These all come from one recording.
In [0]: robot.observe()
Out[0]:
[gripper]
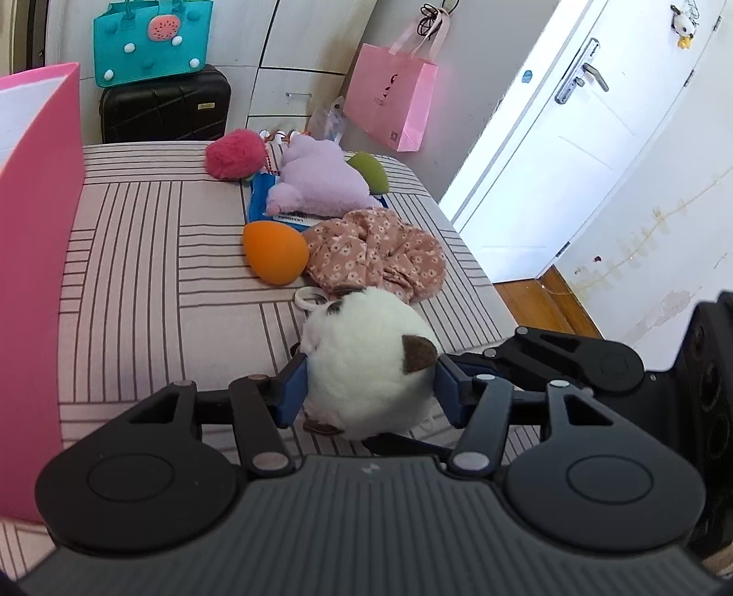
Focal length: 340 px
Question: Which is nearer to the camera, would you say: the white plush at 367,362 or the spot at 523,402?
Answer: The spot at 523,402

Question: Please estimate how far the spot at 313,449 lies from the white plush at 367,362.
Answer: 70 mm

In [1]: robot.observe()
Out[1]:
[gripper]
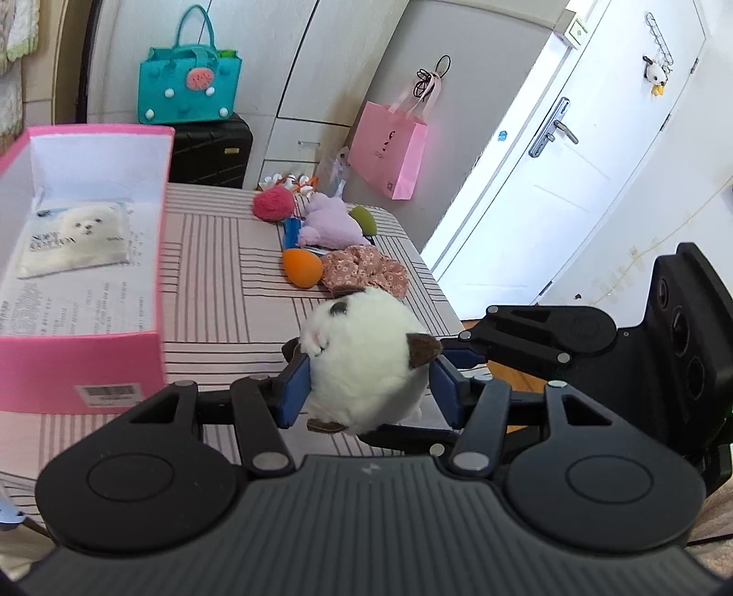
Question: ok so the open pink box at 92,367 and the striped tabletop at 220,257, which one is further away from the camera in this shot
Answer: The striped tabletop

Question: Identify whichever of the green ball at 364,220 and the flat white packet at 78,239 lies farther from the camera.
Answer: The green ball

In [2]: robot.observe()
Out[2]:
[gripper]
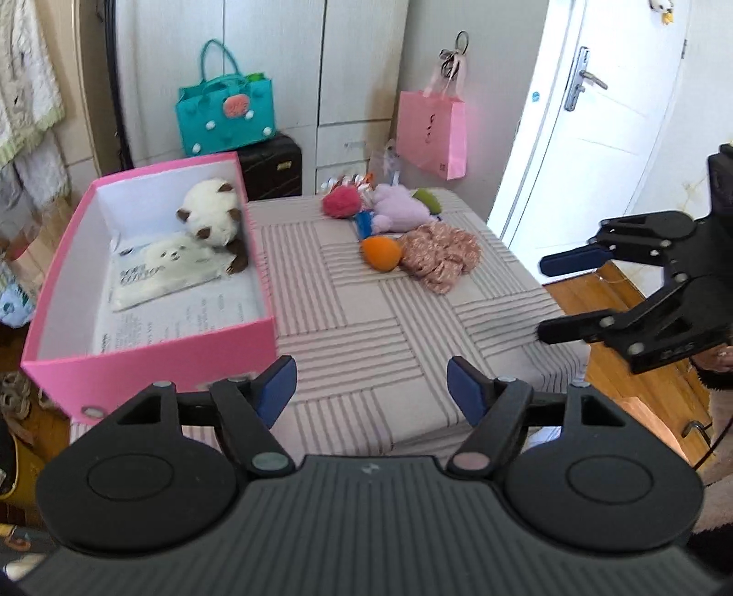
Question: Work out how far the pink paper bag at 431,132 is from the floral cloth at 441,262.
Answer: 812 mm

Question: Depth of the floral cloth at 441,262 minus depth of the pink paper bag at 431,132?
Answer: -648 mm

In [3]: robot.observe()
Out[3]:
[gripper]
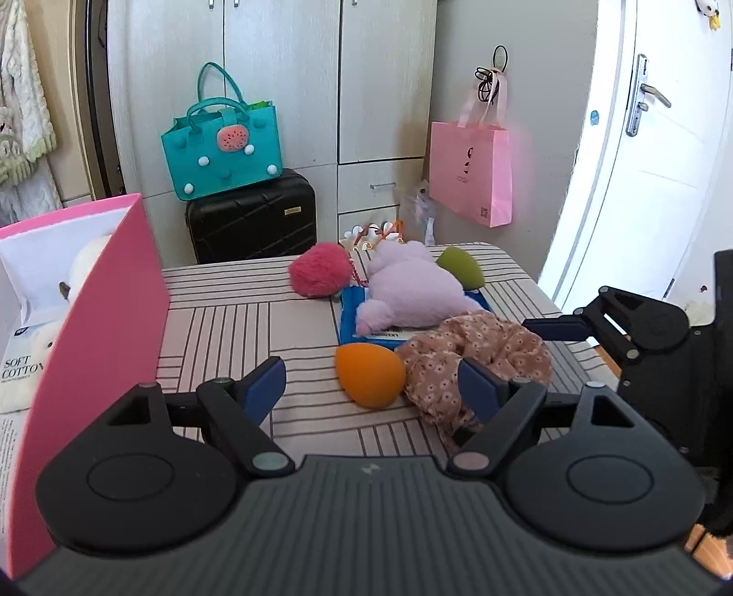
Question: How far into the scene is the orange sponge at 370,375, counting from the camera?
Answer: 208 mm

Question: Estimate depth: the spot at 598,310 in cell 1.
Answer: 179 mm

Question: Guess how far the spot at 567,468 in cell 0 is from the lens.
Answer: 50 mm

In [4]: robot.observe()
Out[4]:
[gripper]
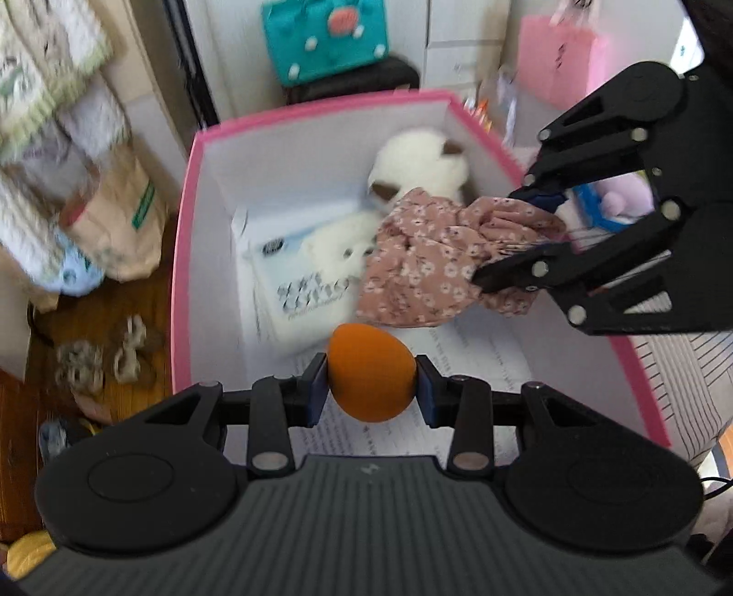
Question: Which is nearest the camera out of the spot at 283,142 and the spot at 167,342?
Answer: The spot at 283,142

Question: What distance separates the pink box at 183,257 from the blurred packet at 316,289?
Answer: 104 mm

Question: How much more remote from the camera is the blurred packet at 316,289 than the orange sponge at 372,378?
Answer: 108 mm

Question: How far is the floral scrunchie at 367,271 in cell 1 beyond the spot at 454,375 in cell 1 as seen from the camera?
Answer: 283 mm

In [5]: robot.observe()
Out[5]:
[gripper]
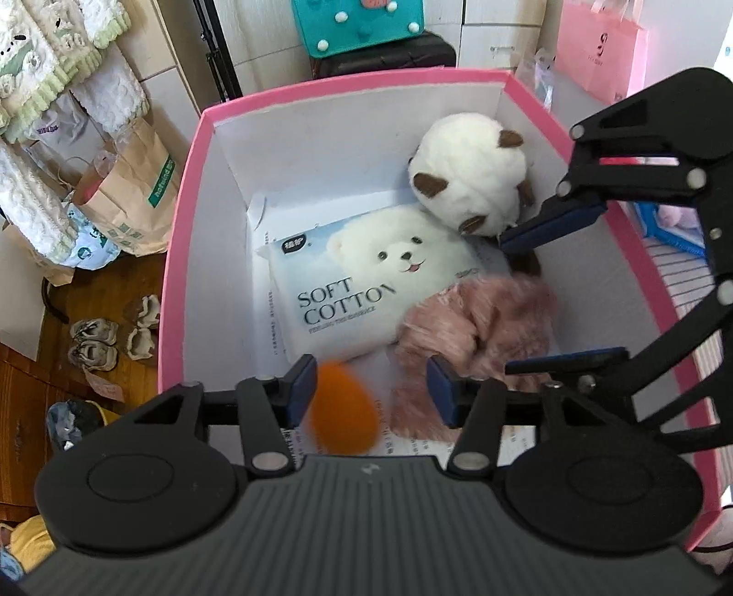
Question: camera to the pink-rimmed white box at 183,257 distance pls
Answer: 133 mm

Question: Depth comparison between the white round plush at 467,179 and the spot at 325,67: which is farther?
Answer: The spot at 325,67

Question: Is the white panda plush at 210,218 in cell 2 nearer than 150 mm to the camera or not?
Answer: No

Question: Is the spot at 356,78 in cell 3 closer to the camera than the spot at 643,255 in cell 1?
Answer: Yes

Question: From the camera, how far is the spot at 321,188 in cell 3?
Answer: 1124 mm

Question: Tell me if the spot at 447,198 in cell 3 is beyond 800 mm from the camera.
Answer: Yes

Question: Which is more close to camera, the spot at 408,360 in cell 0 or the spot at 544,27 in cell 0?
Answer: The spot at 408,360 in cell 0

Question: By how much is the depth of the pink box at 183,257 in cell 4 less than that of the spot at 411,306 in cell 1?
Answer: 283 mm

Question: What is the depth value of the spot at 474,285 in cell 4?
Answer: 154 mm

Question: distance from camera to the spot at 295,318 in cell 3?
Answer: 285 mm

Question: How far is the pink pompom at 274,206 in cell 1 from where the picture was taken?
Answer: 426 mm

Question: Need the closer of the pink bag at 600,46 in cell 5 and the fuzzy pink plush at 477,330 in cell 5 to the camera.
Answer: The fuzzy pink plush

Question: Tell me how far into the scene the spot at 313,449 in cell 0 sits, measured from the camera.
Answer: 170 mm

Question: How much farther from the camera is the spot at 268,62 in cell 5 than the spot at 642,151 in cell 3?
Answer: 138 mm

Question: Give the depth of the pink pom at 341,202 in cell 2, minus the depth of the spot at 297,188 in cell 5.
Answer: 229 mm

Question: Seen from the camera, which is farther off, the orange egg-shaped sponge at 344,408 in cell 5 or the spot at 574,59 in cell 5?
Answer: The spot at 574,59 in cell 5

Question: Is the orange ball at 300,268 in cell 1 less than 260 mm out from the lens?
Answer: No

